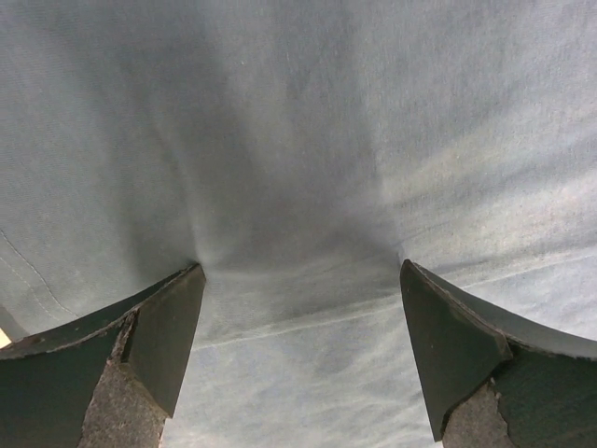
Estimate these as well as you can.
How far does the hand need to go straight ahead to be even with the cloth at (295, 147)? ~1.0 in
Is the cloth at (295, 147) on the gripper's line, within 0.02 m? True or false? False
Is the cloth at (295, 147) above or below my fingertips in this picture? Above
